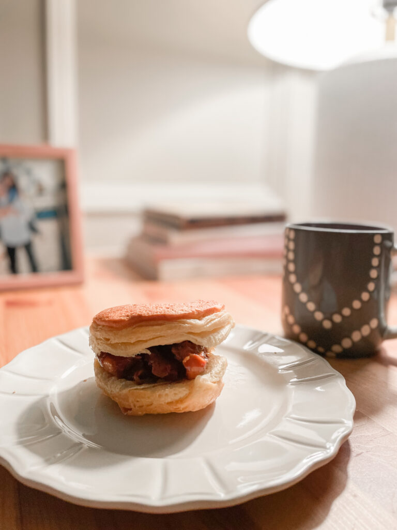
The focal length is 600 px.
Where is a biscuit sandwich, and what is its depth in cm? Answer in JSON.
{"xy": [160, 355], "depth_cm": 37.4}
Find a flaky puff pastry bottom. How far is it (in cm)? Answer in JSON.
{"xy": [164, 391], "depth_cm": 35.4}
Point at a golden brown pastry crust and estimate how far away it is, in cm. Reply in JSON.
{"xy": [160, 334], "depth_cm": 36.1}
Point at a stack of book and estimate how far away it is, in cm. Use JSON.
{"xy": [207, 240], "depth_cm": 74.5}
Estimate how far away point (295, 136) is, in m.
1.097
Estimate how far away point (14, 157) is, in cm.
65.6
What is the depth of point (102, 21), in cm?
88.3
